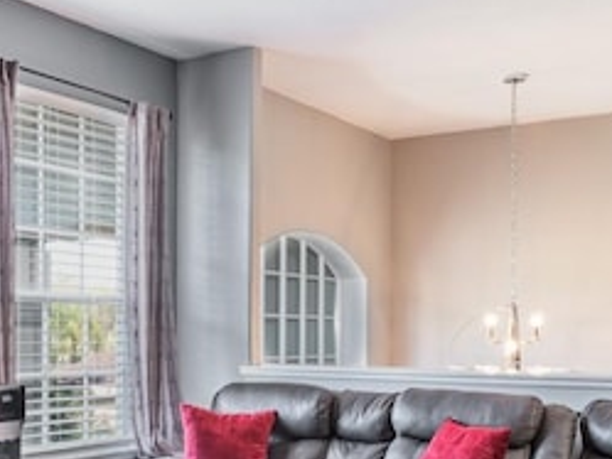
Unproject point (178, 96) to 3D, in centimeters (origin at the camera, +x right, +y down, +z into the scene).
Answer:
(-80, -82, 594)

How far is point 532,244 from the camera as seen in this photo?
7.83m

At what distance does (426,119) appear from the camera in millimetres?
7646

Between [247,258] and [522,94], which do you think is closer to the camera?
[247,258]

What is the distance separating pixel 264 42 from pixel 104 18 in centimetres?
98

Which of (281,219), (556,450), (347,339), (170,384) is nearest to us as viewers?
(556,450)

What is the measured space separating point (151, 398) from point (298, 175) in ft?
7.13

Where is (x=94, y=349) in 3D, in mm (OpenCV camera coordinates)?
(-1176, 668, 5140)

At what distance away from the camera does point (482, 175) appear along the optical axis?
8.01m

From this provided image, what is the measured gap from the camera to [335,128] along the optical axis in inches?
292

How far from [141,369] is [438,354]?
3393 mm

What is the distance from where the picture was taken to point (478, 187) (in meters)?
8.02

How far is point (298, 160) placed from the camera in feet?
22.5

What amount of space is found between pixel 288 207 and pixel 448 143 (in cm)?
201

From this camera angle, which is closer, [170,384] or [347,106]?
[170,384]

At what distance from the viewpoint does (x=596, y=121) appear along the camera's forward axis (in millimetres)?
7657

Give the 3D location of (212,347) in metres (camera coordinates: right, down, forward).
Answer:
(-0.56, 0.71, 5.66)

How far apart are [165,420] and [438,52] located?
2.69 meters

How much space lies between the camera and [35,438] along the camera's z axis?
468 centimetres

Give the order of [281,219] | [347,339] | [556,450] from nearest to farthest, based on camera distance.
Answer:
[556,450] → [281,219] → [347,339]

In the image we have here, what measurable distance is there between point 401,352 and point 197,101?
329cm

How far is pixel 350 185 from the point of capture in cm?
761

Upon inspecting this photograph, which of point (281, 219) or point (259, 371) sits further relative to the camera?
point (281, 219)
